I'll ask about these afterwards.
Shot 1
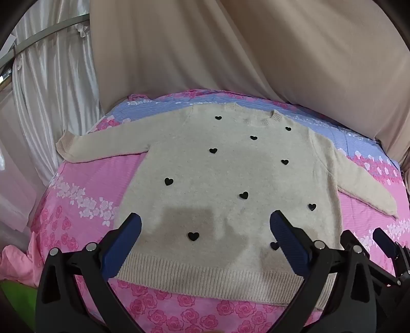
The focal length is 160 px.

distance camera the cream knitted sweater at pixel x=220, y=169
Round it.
33 cm from the camera.
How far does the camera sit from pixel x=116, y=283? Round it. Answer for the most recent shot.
Depth: 19 cm.
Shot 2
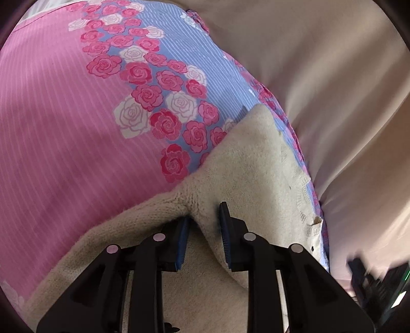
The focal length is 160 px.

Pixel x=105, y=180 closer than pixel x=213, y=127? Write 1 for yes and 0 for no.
1
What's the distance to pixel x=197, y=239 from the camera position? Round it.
11 cm.
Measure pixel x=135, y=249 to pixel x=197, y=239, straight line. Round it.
Just about 5 cm.
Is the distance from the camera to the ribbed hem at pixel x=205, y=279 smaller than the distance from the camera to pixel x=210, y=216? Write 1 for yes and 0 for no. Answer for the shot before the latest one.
1
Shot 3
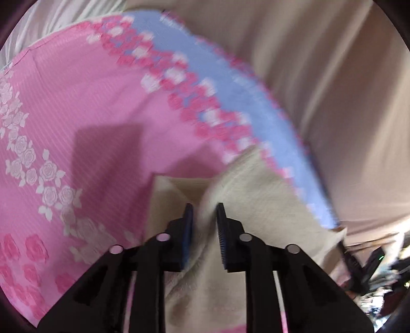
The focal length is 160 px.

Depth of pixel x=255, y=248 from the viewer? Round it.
About 7 cm from the camera.
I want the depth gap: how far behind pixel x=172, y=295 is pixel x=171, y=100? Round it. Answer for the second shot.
That's about 5 cm.
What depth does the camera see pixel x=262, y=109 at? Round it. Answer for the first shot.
Looks like 47 cm.
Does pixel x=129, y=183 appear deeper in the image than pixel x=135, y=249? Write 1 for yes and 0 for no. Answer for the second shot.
1
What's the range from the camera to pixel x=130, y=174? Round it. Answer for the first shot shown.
I'd estimate 33 cm.
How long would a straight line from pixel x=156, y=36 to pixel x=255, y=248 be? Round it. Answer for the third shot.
About 35 cm.
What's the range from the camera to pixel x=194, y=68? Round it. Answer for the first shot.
It's about 49 cm away.
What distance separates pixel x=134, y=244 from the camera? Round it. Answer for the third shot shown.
It's roughly 14 cm from the lens.
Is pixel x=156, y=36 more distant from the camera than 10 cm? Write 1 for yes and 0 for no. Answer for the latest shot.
1
